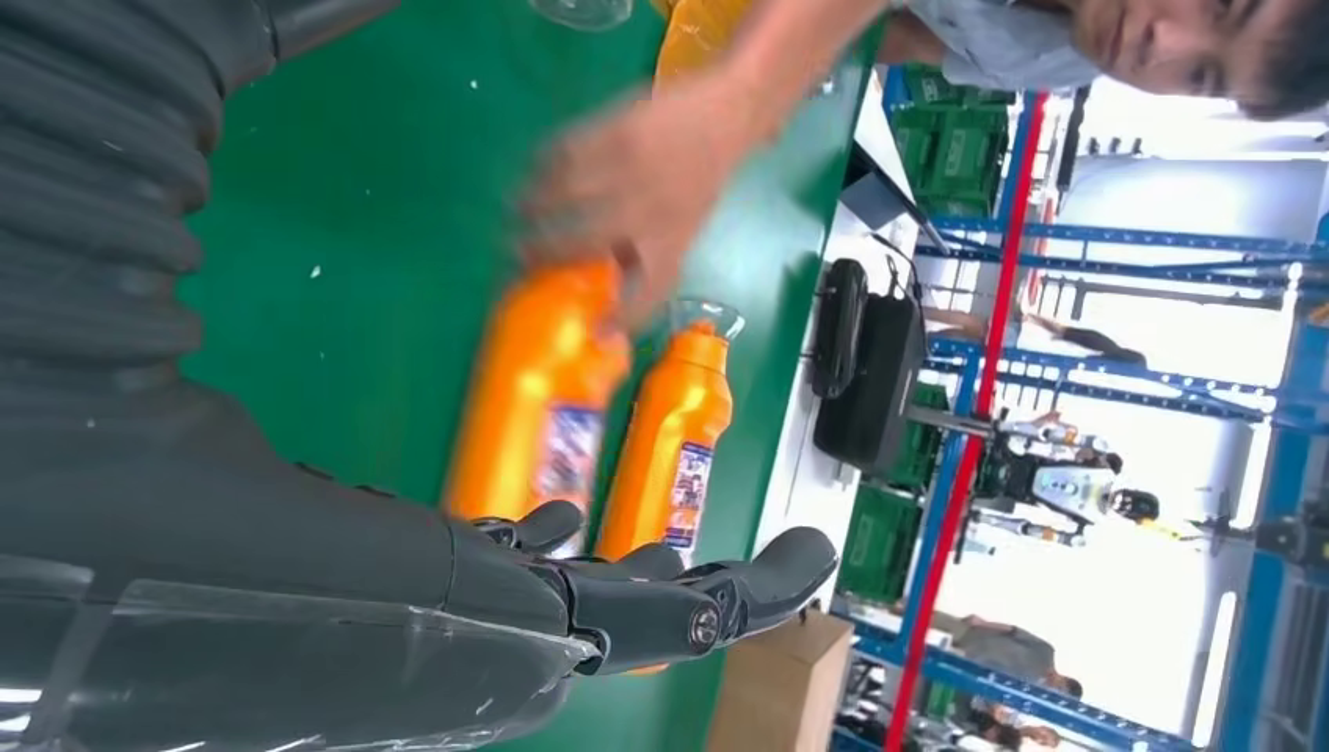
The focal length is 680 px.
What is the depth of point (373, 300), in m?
0.330
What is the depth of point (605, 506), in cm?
53.6
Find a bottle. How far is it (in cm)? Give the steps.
Pixel: (685, 400)
Opposite edges: (630, 422), (713, 445)
Span in the image = sqrt((713 - 630)^2 + (445 - 422)^2) = 86 px
Actual span: about 6.8 cm
Depth = focal length * actual span / span in the image = 680 * 6.8 / 86 = 53.8 cm
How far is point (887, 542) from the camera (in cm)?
236.0
